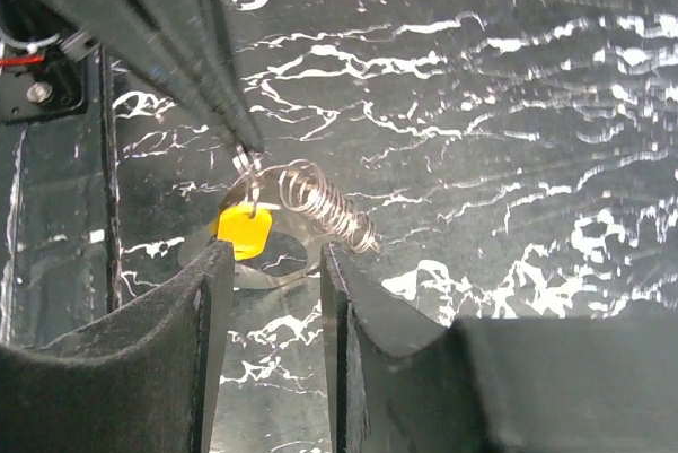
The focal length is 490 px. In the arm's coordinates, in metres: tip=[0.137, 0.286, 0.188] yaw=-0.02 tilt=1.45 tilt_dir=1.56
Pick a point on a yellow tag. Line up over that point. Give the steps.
Yellow tag: at (244, 227)
Spot straight below the gripper: (286, 378)
Offset right in the image ≈ -0.015 m
Offset up in the image ≈ 0.029 m
Image right, in the arm's axes = (cos(yaw), sin(yaw)) = (cos(-0.02), sin(-0.02)) = (1.000, -0.020)
Image up, in the arm's axes = (-sin(yaw), cos(yaw)) = (0.020, 1.000)
Move = offset right × image right + offset up × image up = -0.015 × (1.000, -0.020) + 0.029 × (0.020, 1.000) = (-0.014, 0.029) m
Target = tip + move = (0.137, 0.286) + (-0.014, 0.029) = (0.123, 0.315) m
Distance to move = √((-0.014)² + 0.029²) = 0.032 m
Lined up before the move (within 0.02 m)? 0.032 ≥ 0.02, so no
